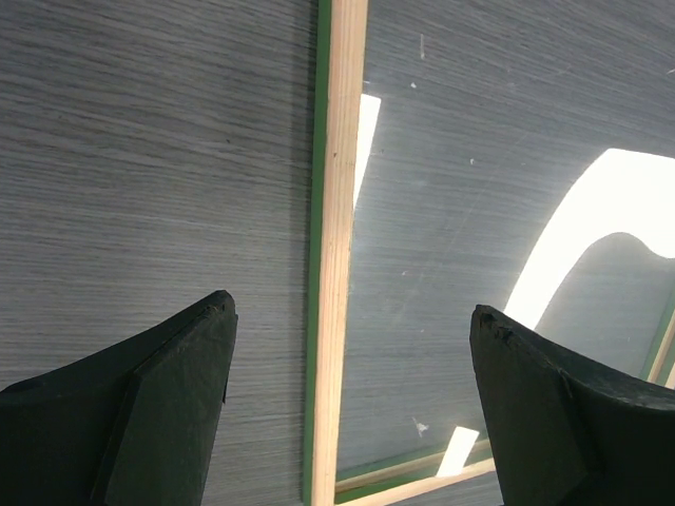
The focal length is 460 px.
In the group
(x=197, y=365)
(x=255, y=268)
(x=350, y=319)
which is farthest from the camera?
(x=350, y=319)

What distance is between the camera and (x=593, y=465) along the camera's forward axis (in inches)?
2.73

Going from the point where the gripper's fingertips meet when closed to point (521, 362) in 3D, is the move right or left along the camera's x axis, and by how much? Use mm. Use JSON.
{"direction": "right", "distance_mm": 36}

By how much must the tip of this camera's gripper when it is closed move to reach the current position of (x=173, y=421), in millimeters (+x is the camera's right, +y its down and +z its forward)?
(-41, 18, -49)

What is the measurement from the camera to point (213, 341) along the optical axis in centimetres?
12.6

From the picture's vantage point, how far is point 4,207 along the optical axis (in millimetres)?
185

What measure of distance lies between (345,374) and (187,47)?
0.630ft

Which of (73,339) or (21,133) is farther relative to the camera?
(73,339)

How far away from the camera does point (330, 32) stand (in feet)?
0.642

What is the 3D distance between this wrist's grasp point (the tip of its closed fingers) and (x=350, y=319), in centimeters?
11.4

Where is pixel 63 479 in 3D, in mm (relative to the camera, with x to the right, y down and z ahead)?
(-38, 32, 65)

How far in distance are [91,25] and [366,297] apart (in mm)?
177

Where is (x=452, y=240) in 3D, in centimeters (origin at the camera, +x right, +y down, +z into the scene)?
(6.8, -0.7, 26.5)

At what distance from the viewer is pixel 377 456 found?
12.40 inches

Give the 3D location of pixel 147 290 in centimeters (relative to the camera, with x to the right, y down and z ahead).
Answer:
(-8.8, 1.7, 21.7)

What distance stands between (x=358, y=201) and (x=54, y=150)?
13.3 centimetres

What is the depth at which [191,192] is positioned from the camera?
0.206m

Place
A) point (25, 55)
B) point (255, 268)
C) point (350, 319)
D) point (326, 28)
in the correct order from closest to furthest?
point (25, 55), point (326, 28), point (255, 268), point (350, 319)

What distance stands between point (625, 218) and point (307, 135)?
0.786ft

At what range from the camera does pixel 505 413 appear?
111 millimetres

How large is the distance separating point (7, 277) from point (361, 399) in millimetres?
196

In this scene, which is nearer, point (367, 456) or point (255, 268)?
point (255, 268)

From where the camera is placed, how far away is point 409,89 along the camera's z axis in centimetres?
22.1

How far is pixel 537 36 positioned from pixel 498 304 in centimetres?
16.2

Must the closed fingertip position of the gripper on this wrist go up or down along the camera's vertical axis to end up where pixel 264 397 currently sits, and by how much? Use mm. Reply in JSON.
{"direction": "down", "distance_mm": 64}

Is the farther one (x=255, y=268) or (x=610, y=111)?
(x=610, y=111)

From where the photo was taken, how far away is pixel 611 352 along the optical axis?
364 mm
